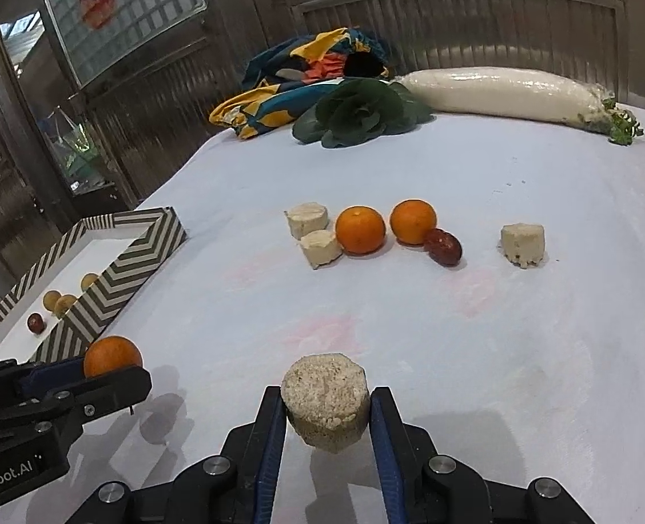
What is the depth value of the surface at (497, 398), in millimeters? 136 millimeters
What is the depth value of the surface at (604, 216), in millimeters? 211 millimeters
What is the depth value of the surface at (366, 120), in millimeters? 424 millimeters
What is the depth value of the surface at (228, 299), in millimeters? 239 millimeters
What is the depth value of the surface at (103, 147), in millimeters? 1071 millimeters
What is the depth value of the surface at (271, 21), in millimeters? 615 millimeters
